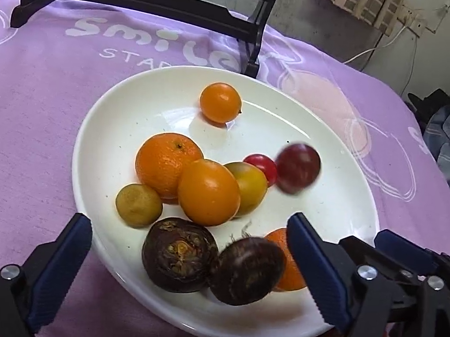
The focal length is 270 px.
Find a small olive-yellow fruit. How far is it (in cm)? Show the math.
Position in the image: (138, 205)
Edges: (124, 186), (152, 223)
Apparent size = sqrt((152 - 124)**2 + (223 - 186)**2) = 46 px
True size ~ 2.8 cm
Depth = focal length * true size / apparent size = 270 * 2.8 / 46 = 16.4 cm
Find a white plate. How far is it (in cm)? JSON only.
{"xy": [113, 137], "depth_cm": 20.3}
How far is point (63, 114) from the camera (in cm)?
21.8
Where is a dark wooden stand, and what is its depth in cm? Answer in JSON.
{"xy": [148, 1], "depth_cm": 35.4}
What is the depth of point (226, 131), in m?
0.259
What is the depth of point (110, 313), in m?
0.130
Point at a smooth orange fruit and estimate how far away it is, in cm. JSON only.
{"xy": [208, 192], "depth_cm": 14.5}
